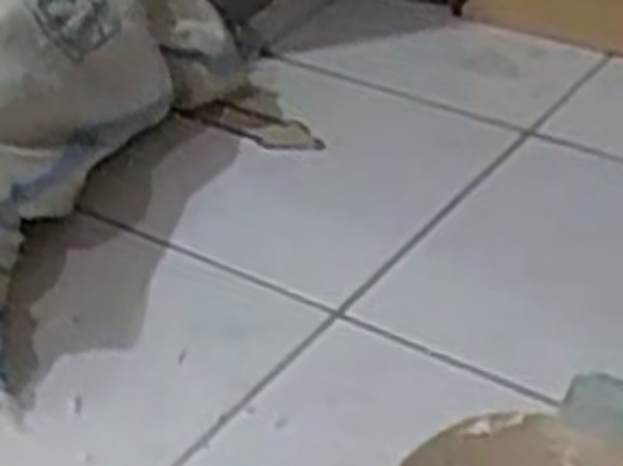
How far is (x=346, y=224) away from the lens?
1168 millimetres

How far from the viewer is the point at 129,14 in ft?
3.66

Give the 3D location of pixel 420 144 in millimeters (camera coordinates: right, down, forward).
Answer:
(91, -75, 1200)

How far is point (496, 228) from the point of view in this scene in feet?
3.75

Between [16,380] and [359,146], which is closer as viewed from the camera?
[16,380]

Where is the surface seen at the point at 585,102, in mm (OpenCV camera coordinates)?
(229, -109, 1205)

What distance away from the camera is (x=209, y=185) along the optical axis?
115.9cm

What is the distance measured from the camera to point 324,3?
139.3 centimetres

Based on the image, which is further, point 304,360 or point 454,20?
point 454,20

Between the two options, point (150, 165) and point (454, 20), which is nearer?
point (150, 165)

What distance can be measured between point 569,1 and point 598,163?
18.1 centimetres

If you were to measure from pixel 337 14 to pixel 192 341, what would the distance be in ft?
1.58

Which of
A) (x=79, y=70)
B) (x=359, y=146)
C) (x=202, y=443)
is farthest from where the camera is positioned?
(x=359, y=146)

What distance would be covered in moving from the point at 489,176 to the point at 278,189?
0.17 m

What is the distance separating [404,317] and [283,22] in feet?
1.19

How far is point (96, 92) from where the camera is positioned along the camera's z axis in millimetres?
1088

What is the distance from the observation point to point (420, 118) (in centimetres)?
121.2

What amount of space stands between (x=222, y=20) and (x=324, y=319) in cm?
32.9

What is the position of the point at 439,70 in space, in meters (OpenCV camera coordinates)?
(0.111, -0.142, 1.248)

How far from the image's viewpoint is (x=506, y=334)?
3.770 ft

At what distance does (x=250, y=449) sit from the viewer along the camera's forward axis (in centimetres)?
90.9

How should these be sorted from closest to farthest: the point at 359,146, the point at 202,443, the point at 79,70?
the point at 202,443
the point at 79,70
the point at 359,146

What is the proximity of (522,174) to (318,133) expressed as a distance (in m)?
0.18
